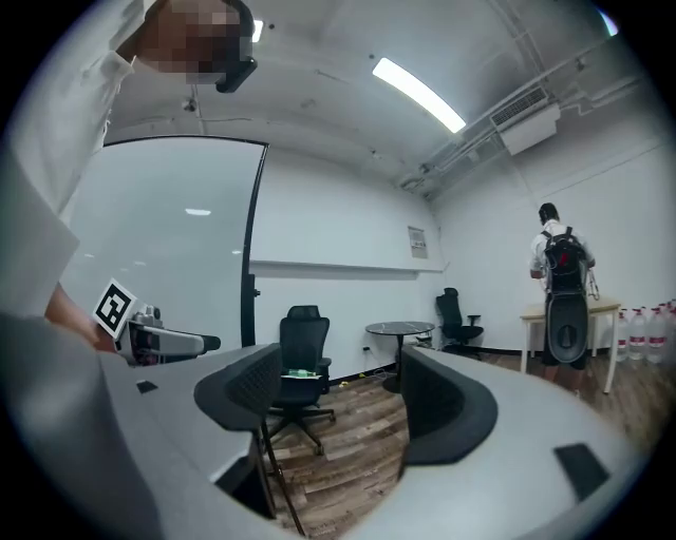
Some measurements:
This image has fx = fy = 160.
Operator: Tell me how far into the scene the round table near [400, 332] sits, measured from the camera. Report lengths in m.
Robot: 1.463
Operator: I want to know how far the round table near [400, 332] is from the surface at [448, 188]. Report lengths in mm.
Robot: 3129
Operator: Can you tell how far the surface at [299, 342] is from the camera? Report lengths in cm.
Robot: 143.9
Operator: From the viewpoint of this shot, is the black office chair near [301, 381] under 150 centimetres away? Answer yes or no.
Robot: yes
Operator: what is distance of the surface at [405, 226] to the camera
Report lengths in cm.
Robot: 261.1
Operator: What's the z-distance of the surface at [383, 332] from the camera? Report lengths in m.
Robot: 1.528
